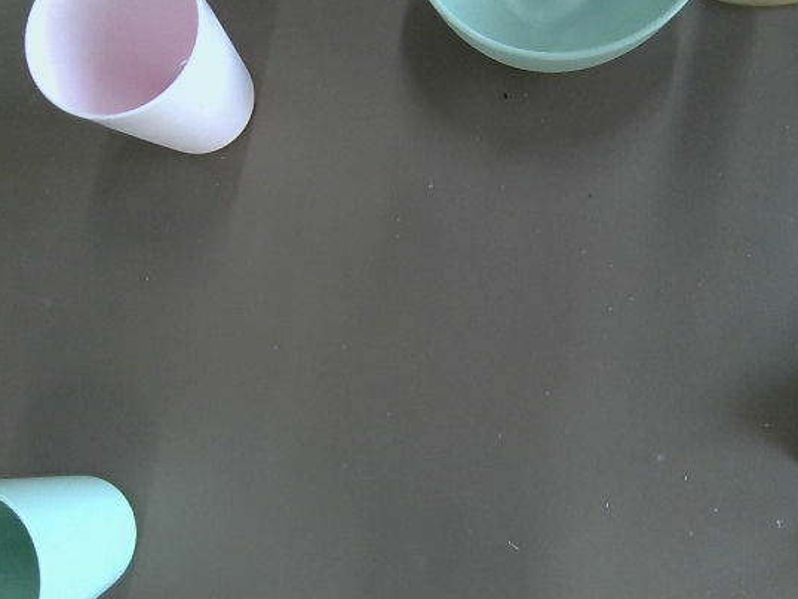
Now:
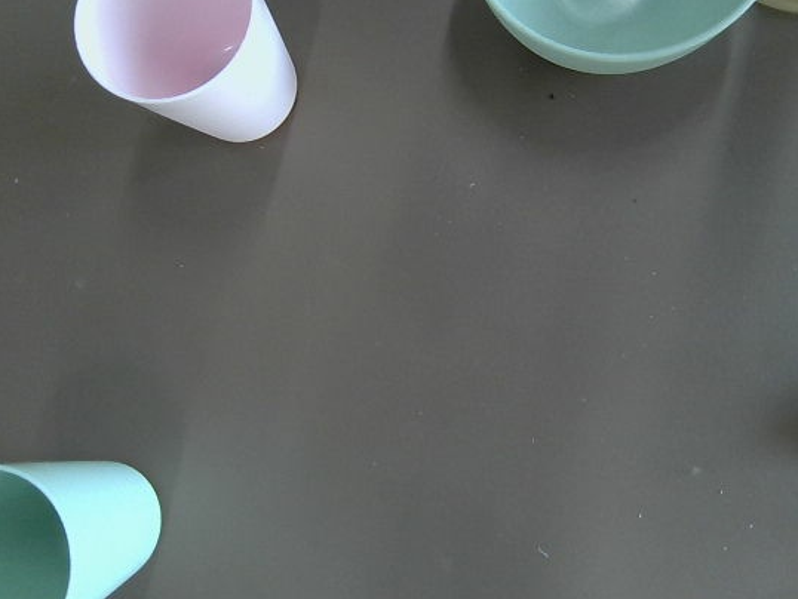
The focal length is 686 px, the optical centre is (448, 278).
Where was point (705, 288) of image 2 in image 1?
[662, 278]
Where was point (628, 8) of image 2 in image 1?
[575, 6]
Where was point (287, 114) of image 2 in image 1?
[246, 124]
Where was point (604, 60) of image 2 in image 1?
[548, 58]
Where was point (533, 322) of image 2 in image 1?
[495, 319]
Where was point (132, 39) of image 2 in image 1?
[85, 56]
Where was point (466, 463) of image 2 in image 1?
[435, 461]
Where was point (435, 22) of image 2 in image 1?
[388, 28]
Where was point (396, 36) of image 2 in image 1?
[350, 42]
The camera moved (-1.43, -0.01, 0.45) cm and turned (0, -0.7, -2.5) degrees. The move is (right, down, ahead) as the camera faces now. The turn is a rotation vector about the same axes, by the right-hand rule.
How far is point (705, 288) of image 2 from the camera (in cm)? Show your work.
In image 1: (662, 278)
Lens distortion: small
Without the rotation = (662, 278) rotated by (0, 0.7, 2.5) degrees = (671, 288)
Parallax in x = 671 − 705 = -34 px
Pixels from centre = 671 − 448 = 223 px
Depth = (focal length × move right − pixels from centre × move ahead) ÷ parallax = (686 × (-1.43) − 223 × 0.45) ÷ (-34) = (-980.98 − 100.35) ÷ (-34) = -1081.33 ÷ (-34) = 31.8 cm
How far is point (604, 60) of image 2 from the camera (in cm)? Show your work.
In image 1: (548, 58)
Lens distortion: small
Without the rotation = (548, 58) rotated by (0, 0.7, 2.5) degrees = (566, 62)
Parallax in x = 566 − 604 = -38 px
Pixels from centre = 566 − 448 = 118 px
Depth = (focal length × move right − pixels from centre × move ahead) ÷ parallax = (686 × (-1.43) − 118 × 0.45) ÷ (-38) = (-980.98 − 53.1) ÷ (-38) = -1034.08 ÷ (-38) = 27.2 cm
